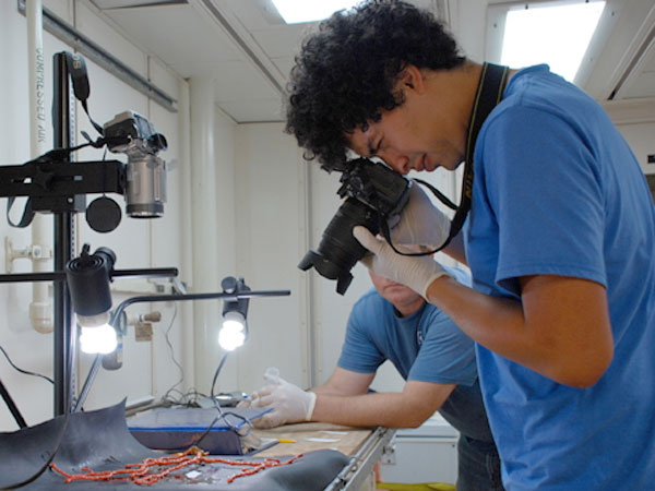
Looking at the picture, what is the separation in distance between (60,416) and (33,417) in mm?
977

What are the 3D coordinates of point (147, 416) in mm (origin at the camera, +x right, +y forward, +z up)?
(-497, 1740, -473)

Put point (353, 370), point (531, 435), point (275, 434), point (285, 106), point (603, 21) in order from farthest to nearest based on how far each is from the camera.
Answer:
point (603, 21) → point (353, 370) → point (275, 434) → point (285, 106) → point (531, 435)

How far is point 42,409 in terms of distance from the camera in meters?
2.05

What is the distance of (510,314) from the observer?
2.44 feet

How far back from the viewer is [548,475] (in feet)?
2.60

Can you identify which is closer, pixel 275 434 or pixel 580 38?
pixel 275 434

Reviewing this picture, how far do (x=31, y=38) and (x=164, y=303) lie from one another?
1.40 m

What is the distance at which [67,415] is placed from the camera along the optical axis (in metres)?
1.05

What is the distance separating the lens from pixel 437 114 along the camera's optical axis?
90 cm

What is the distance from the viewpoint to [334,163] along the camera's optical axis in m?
1.08

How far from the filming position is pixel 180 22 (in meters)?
2.61

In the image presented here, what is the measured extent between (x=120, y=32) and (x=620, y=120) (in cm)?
297

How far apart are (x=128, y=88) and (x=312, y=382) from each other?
2134mm

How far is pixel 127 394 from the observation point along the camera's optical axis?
102 inches

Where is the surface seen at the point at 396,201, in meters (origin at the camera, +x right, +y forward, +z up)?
(0.12, 1.09, 0.08)

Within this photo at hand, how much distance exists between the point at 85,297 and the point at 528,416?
745 mm

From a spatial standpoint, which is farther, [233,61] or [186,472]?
[233,61]

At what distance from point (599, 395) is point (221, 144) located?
3269 millimetres

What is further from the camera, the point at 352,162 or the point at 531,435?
the point at 352,162

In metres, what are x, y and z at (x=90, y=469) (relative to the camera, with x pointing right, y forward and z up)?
(-0.45, 1.18, -0.42)

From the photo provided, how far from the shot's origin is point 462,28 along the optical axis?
2.77 meters

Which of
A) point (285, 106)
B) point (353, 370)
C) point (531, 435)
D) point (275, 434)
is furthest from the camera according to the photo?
point (353, 370)
